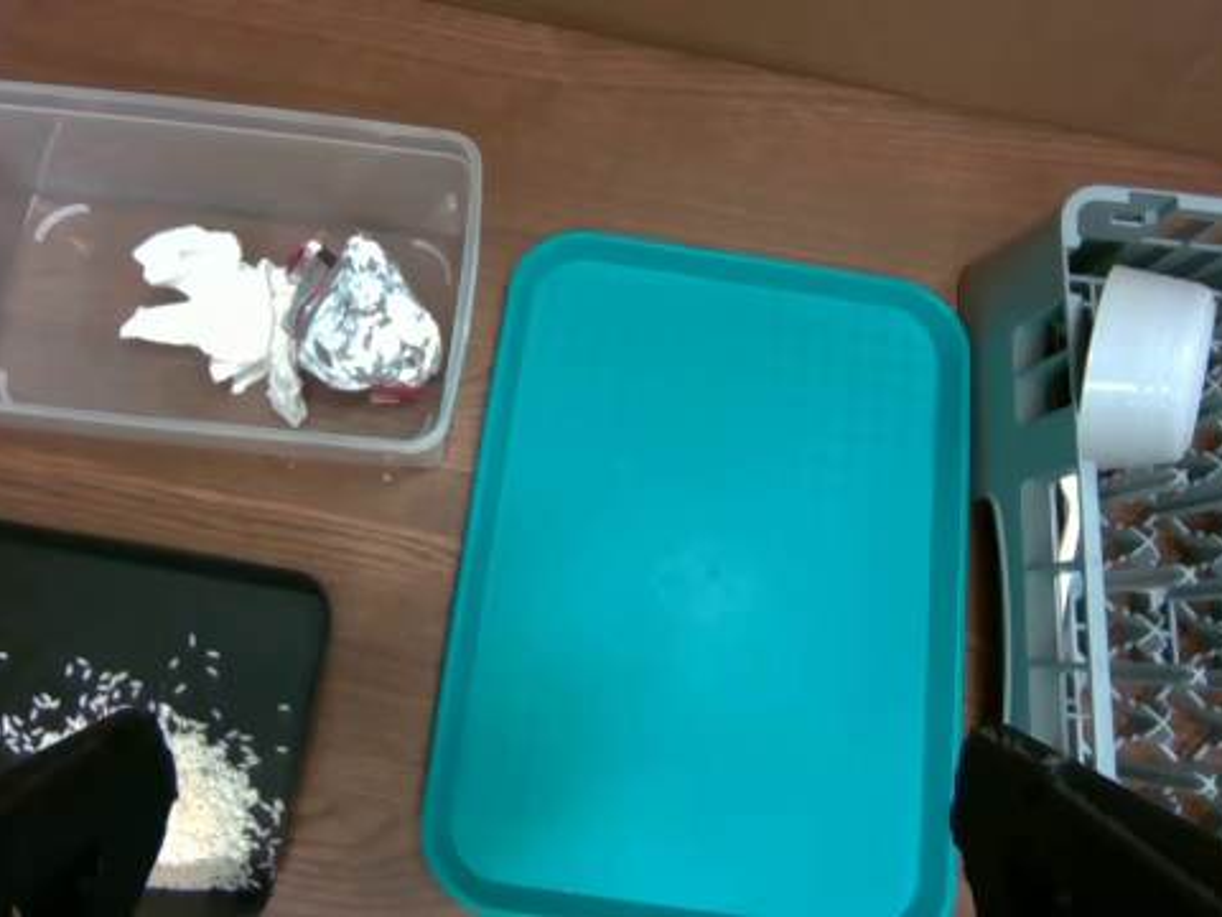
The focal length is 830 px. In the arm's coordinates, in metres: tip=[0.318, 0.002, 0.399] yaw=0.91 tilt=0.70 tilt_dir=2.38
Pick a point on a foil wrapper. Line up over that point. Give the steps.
Foil wrapper: at (367, 342)
Going straight down, the gripper lands at: (504, 683)
Error right in the picture ≈ -0.086 m
Error up in the picture ≈ 0.194 m
Picture right, in the arm's axes = (cos(yaw), sin(yaw)) = (cos(0.91), sin(0.91)) = (0.614, 0.790)
Picture up, in the arm's axes = (-sin(yaw), cos(yaw)) = (-0.790, 0.614)
Move = error right × picture right + error up × picture up = -0.086 × (0.614, 0.790) + 0.194 × (-0.790, 0.614) = (-0.206, 0.051) m
Target = tip + move = (0.318, 0.002) + (-0.206, 0.051) = (0.112, 0.053) m
Distance to move = √((-0.206)² + 0.051²) = 0.212 m
Lined up before the move (within 0.02 m)? 0.212 ≥ 0.02, so no
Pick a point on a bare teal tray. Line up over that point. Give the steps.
Bare teal tray: at (696, 742)
Going straight down, the gripper lands at: (504, 683)
Error right in the picture ≈ 0.114 m
Error up in the picture ≈ -0.033 m
Picture right, in the arm's axes = (cos(yaw), sin(yaw)) = (cos(0.91), sin(0.91)) = (0.614, 0.790)
Picture up, in the arm's axes = (-sin(yaw), cos(yaw)) = (-0.790, 0.614)
Move = error right × picture right + error up × picture up = 0.114 × (0.614, 0.790) + (-0.033) × (-0.790, 0.614) = (0.096, 0.070) m
Target = tip + move = (0.318, 0.002) + (0.096, 0.070) = (0.414, 0.072) m
Distance to move = √(0.096² + 0.070²) = 0.119 m
Lined up before the move (within 0.02 m)? 0.119 ≥ 0.02, so no
